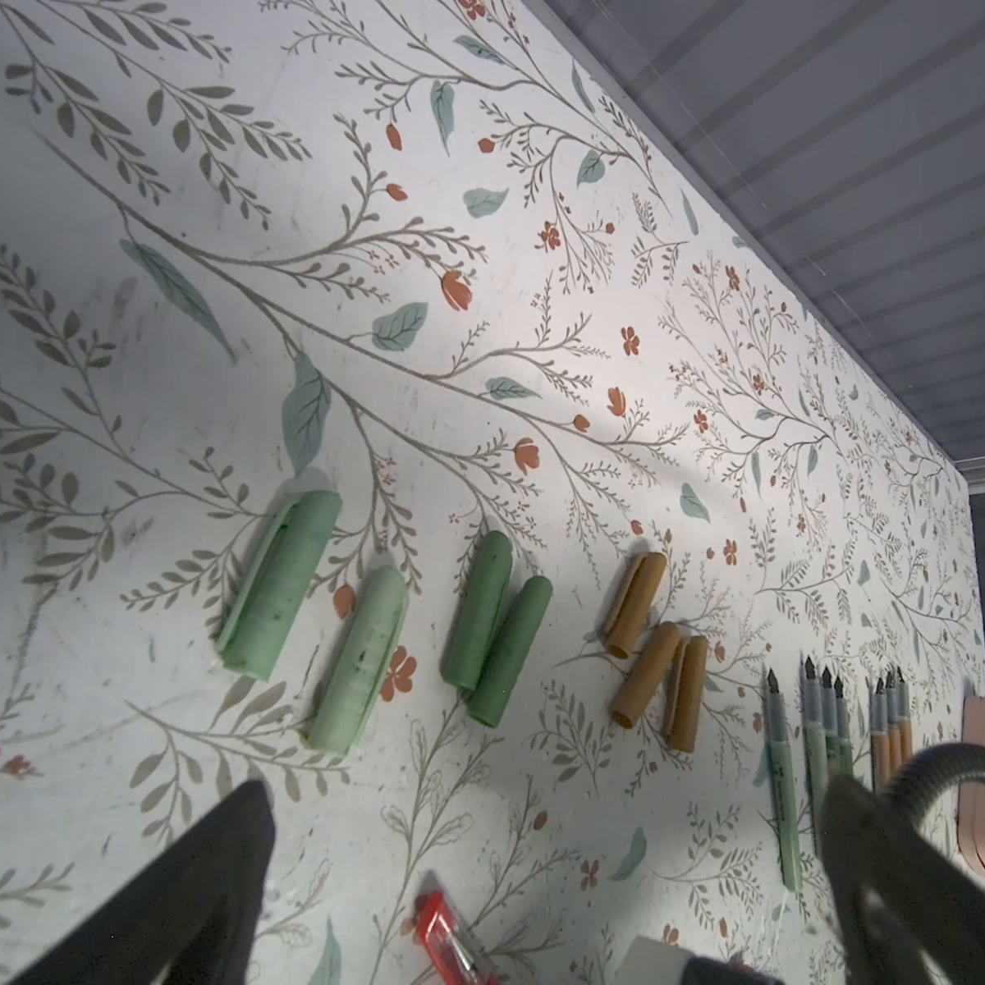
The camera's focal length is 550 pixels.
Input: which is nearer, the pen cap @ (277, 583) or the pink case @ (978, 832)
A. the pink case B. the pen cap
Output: B.
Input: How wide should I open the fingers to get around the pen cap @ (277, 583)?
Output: 1.9 cm
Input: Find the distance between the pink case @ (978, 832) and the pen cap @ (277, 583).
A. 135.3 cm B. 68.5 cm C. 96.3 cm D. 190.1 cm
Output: B.
